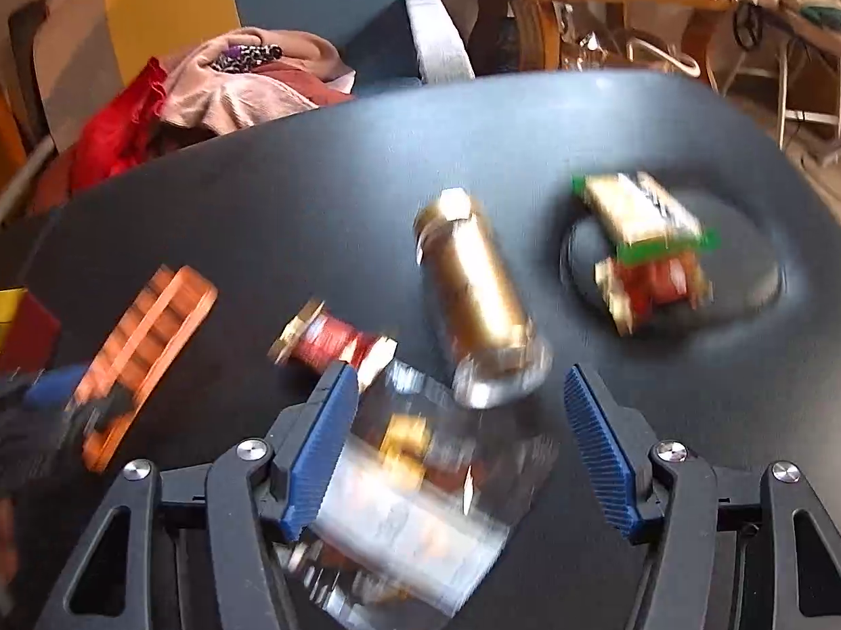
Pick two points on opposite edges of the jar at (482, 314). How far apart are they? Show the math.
Real span ≈ 11.8 cm
Edges: (441, 191), (511, 401)
Span in the image = √((511 − 441)² + (401 − 191)²) = 221 px
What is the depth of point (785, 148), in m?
1.125
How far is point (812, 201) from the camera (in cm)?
26.6
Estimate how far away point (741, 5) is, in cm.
96.3
